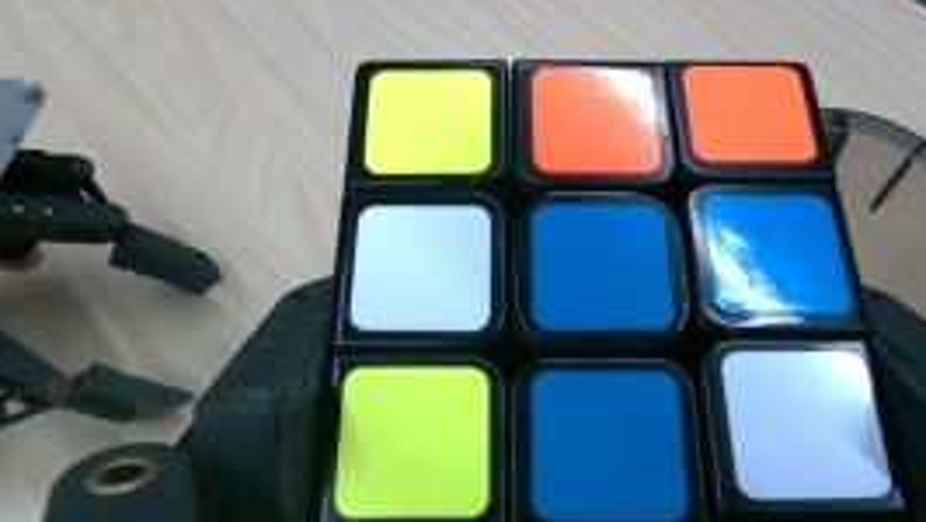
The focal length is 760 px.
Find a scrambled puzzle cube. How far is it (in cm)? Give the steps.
Position in the image: (610, 304)
Opposite edges: (339, 311), (865, 311)
Apparent size = 865 - 339 = 526 px
Real size: about 5.6 cm
Distance = focal length * real size / apparent size = 760 * 5.6 / 526 = 8.1 cm
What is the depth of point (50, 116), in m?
0.379
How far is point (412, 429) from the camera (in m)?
0.075
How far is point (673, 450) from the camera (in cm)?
7.4
